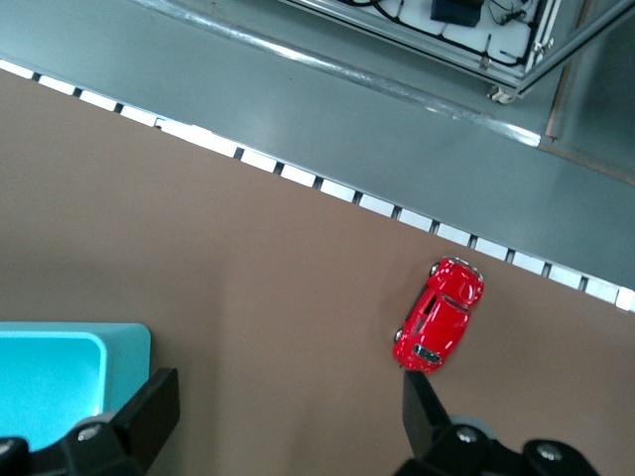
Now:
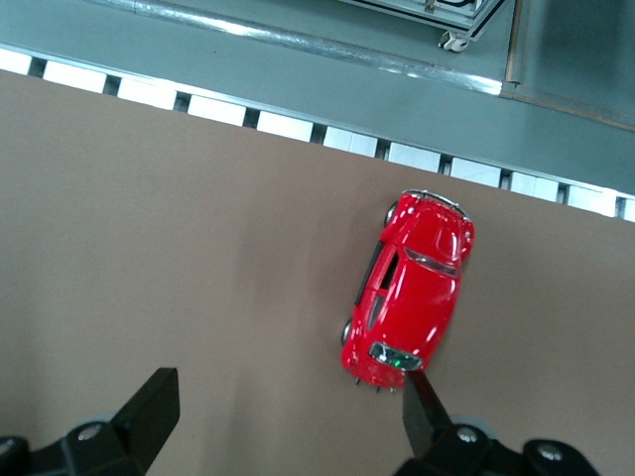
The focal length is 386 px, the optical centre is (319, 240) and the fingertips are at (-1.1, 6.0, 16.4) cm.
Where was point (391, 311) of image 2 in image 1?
[427, 327]
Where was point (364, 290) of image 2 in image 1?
[412, 312]
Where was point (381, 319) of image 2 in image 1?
[421, 331]
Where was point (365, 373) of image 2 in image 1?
[406, 361]
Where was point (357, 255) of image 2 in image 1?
[410, 290]
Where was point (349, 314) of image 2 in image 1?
[401, 325]
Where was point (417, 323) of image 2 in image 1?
[441, 337]
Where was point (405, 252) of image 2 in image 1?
[441, 294]
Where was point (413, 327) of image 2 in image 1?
[438, 339]
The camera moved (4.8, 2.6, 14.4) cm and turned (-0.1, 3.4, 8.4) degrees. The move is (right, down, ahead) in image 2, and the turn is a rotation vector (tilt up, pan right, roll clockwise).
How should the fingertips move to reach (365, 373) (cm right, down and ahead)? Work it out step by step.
Same point in image 1: (406, 361)
Lens distortion: small
Corrected for the turn = (406, 361) rotated by (0.1, -3.4, -8.4) degrees = (399, 347)
Parallax in x = 399 - 365 = 34 px
Pixels from centre = 399 - 319 = 80 px
Depth = (focal length × move right - pixels from centre × move ahead) / parallax = (386 × 4.8 - 80 × 14.4) / 34 = (1852.8 - 1152) / 34 = 700.8 / 34 = 20.6 cm
Right of the camera = (x - centre x) × depth / focal length = (365 - 319) × 20.6 / 386 = 2.5 cm
Down from the camera = (y - centre y) × depth / focal length = (373 - 240) × 20.6 / 386 = 7.1 cm
Offset = (right, down, depth) - fingertips = (2.5, 7.1, 20.6) - (-1.1, 6.0, 16.4) = (3.6, 1.1, 4.2) cm
Would the fingertips close on that exact spot? no
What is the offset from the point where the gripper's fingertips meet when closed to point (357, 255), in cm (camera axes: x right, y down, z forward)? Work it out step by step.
Same point in image 1: (410, 290)
Lens distortion: small
Corrected for the turn = (410, 290) rotated by (0.1, -3.4, -8.4) degrees = (392, 277)
Parallax in x = 392 - 357 = 35 px
Pixels from centre = 392 - 319 = 73 px
Depth = (focal length × move right - pixels from centre × move ahead) / parallax = (386 × 4.8 - 73 × 14.4) / 35 = (1852.8 - 1051.2) / 35 = 801.6 / 35 = 22.9 cm
Right of the camera = (x - centre x) × depth / focal length = (357 - 319) × 22.9 / 386 = 2.3 cm
Down from the camera = (y - centre y) × depth / focal length = (255 - 240) × 22.9 / 386 = 0.9 cm
Offset = (right, down, depth) - fingertips = (2.3, 0.9, 22.9) - (-1.1, 6.0, 16.4) = (3.4, -5.1, 6.5) cm
Would the fingertips close on that exact spot? no
